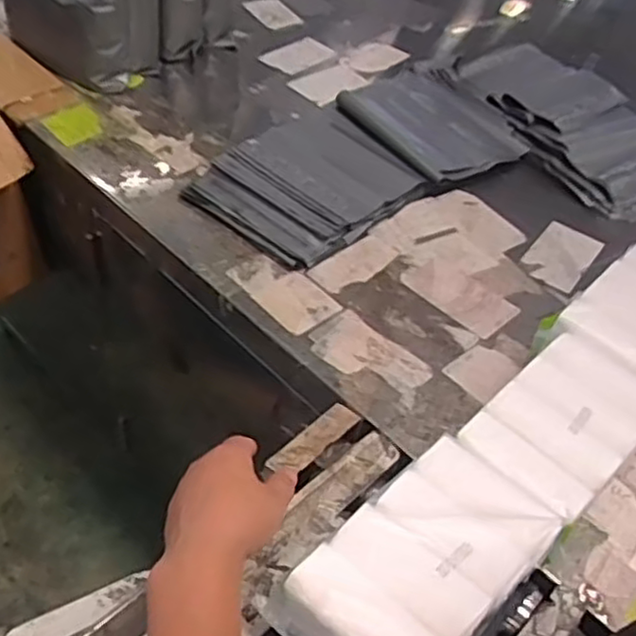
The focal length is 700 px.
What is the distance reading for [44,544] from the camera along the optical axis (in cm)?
139.4

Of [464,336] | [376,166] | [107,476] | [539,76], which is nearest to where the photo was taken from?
[464,336]

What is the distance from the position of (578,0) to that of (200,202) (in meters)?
0.85

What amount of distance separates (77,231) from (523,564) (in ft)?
2.68

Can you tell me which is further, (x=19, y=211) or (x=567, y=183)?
(x=19, y=211)

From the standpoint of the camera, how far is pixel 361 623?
0.48 metres

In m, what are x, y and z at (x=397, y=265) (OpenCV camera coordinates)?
(0.098, -0.064, 0.875)

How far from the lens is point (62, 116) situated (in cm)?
102.1

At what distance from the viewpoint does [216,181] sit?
0.93 meters

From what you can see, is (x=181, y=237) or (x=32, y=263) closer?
(x=181, y=237)

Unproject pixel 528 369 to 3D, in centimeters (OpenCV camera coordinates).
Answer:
(20.2, 5.0, 67.4)

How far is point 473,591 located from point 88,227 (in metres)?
0.77

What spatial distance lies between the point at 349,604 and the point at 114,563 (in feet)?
3.39

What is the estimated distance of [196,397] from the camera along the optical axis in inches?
50.43

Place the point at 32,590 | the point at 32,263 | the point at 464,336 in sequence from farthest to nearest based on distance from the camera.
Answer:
1. the point at 32,590
2. the point at 32,263
3. the point at 464,336

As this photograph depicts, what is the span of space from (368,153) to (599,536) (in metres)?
0.58

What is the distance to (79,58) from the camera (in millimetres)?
1051

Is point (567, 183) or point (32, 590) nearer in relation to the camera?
point (567, 183)

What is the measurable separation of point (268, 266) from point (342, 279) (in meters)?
0.09

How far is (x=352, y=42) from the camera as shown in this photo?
1.27 m

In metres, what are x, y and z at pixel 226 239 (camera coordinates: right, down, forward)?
(-0.113, -0.096, 0.875)

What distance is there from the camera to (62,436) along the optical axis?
1.55 meters

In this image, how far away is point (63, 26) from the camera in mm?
1033
